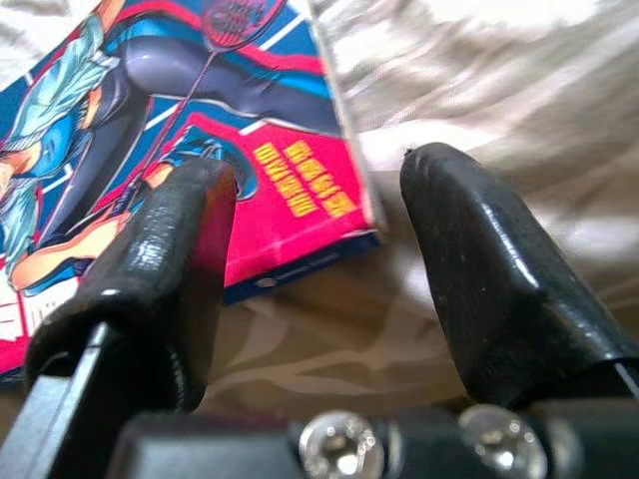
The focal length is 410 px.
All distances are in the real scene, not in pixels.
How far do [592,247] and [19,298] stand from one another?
194mm

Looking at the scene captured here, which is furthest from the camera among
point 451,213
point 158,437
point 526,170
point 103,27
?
point 103,27

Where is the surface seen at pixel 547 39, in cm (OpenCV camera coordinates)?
(6.3, -5.4, 10.9)

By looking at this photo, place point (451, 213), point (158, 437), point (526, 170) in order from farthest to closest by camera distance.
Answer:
1. point (526, 170)
2. point (451, 213)
3. point (158, 437)

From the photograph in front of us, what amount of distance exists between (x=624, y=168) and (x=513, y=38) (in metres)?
0.046

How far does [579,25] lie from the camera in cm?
10.6

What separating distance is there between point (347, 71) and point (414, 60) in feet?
0.076

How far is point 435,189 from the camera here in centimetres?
8.0

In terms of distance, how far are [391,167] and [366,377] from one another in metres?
0.073

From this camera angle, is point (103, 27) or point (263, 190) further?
point (103, 27)

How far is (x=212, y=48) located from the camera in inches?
6.14

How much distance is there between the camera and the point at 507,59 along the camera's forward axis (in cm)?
11.3

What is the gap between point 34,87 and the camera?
205 millimetres

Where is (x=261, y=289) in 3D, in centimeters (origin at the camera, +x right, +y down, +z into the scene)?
(-1.7, 1.6, 11.9)

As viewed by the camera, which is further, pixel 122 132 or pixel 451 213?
pixel 122 132

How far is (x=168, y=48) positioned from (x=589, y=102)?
0.154m

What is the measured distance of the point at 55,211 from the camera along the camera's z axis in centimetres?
16.5

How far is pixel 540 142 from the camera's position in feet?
0.348

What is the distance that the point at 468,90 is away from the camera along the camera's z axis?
0.118m

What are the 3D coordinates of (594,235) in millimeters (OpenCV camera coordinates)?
(72, 0, 103)

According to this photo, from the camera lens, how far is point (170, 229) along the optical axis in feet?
0.201

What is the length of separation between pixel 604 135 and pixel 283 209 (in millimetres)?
87

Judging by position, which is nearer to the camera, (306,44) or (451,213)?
(451,213)
